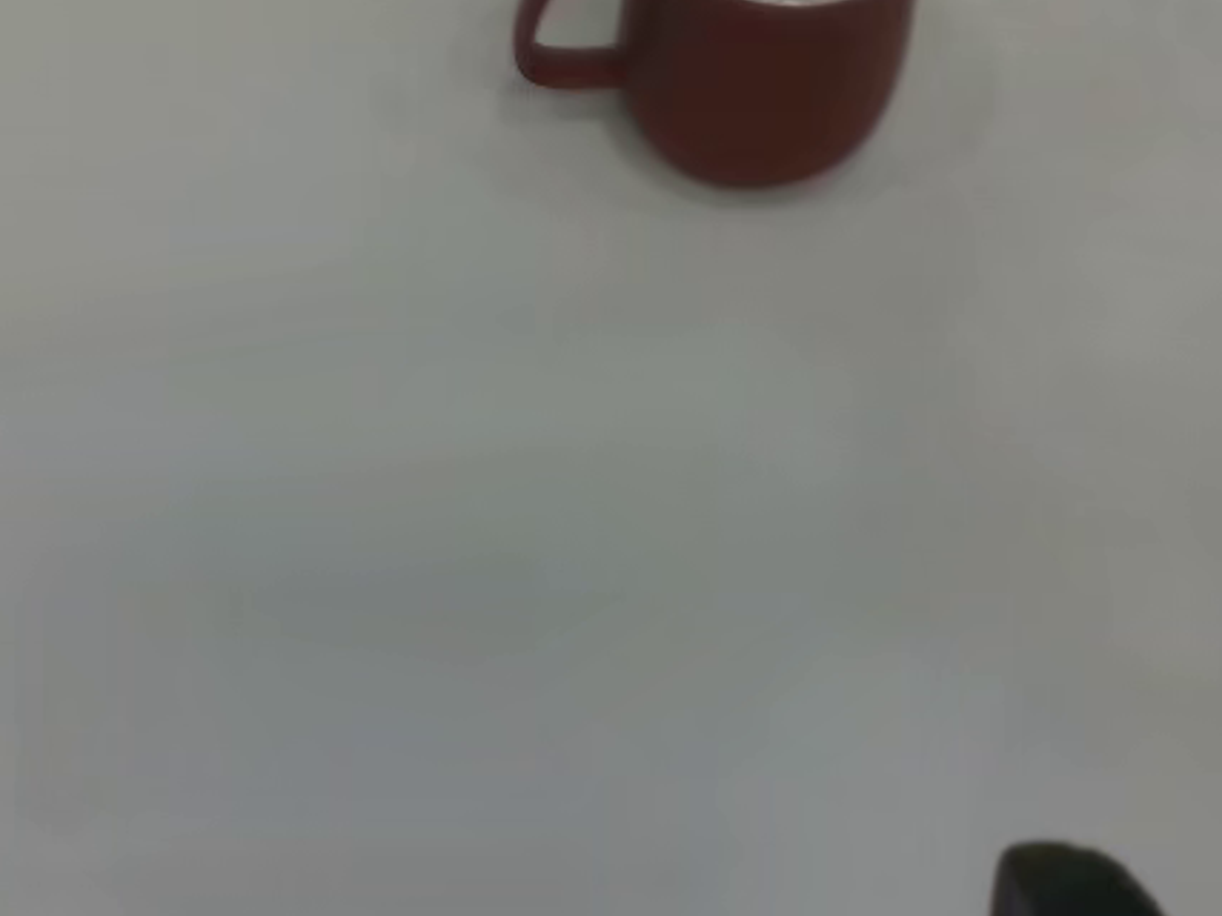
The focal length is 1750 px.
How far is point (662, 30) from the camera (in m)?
0.527
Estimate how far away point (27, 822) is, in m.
0.476
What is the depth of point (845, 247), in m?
0.557
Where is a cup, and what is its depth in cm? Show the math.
Position in the image: (765, 32)
Edge pixels: (516, 24), (911, 24)
Size in the image = 911 - 516 = 395 px
Physical size ≈ 12.4 cm
Distance = focal length * physical size / size in the image = 1750 * 12.4 / 395 = 54.9 cm
